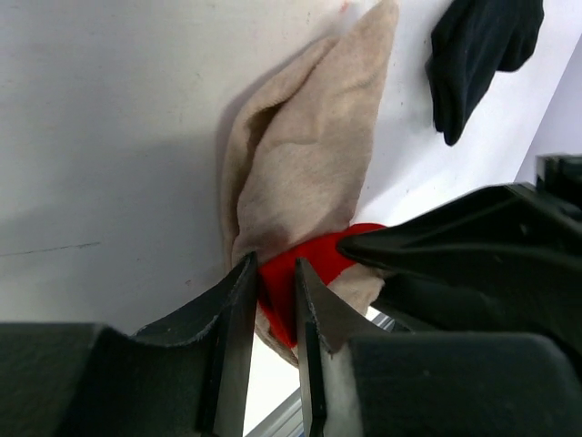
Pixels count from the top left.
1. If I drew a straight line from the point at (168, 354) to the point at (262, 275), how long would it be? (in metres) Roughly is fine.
0.10 m
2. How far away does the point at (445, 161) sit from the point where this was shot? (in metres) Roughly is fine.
0.28 m
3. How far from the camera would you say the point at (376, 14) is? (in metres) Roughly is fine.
0.13 m
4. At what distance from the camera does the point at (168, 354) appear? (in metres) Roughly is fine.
0.05 m
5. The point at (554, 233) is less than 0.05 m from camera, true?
no
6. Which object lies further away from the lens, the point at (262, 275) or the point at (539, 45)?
the point at (539, 45)
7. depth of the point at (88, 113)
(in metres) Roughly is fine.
0.08 m
